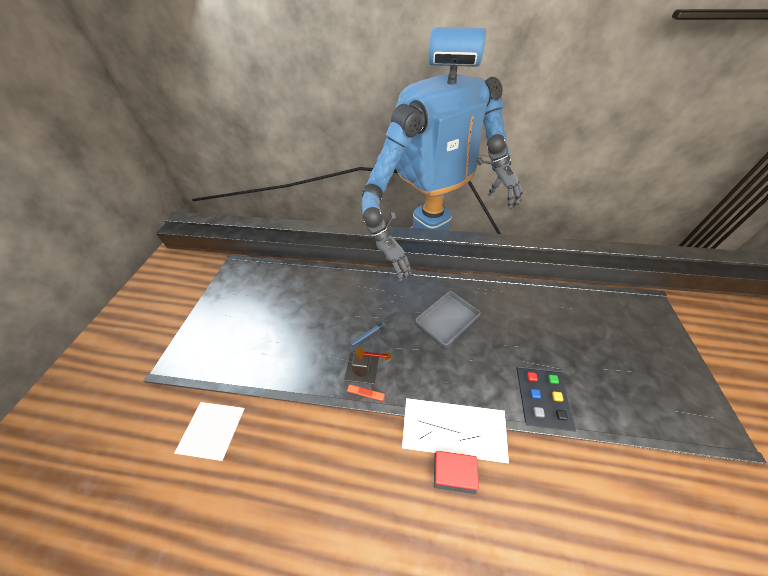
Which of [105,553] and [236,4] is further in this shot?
[236,4]

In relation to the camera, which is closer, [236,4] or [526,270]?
[526,270]

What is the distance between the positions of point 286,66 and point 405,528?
2.242m

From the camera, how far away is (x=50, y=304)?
1720mm

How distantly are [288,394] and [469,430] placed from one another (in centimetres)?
61.1

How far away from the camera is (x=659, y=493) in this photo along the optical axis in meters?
0.854

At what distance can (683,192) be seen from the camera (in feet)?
6.595

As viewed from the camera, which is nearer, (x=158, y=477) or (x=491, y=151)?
(x=158, y=477)

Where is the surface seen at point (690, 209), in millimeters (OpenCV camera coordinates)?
(2109, -540, 2092)

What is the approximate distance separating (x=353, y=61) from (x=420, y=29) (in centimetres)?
39.0

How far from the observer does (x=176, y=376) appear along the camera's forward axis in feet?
3.621

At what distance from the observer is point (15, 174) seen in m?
1.524

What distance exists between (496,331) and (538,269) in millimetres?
372

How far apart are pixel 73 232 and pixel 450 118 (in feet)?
7.275

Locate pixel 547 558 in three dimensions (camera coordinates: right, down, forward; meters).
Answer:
(0.415, 0.686, 0.771)

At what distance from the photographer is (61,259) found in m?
1.754

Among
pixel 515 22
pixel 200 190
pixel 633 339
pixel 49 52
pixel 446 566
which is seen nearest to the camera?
pixel 446 566

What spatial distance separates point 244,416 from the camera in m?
1.013

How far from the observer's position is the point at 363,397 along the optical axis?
1041 millimetres

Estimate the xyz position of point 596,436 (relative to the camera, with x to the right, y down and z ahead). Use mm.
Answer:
(658, 460, 941)

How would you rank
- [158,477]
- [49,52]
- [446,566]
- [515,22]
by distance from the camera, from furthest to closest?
[49,52] → [515,22] → [158,477] → [446,566]

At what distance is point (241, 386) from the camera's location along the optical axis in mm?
1068

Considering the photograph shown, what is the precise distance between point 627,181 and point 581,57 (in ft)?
2.896
